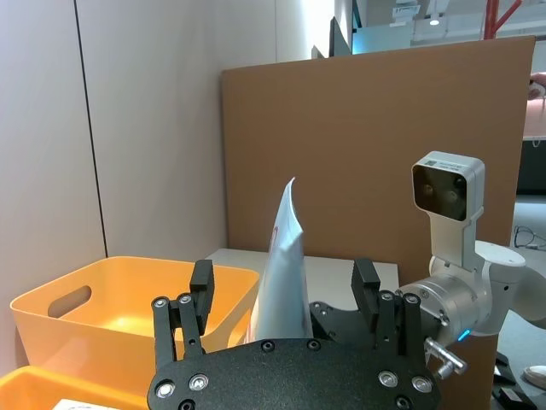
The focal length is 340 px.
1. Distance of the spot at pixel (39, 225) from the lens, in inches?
It's about 18.7 in away.
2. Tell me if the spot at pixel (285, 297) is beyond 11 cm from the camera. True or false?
true
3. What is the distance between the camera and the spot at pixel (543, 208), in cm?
Roughly 349.5 cm from the viewpoint.
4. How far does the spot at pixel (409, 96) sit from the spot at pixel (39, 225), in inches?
Looks like 29.6 in.
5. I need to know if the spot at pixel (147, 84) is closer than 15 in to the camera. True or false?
false
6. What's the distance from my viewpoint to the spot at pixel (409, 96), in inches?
I'd say 29.7 in.
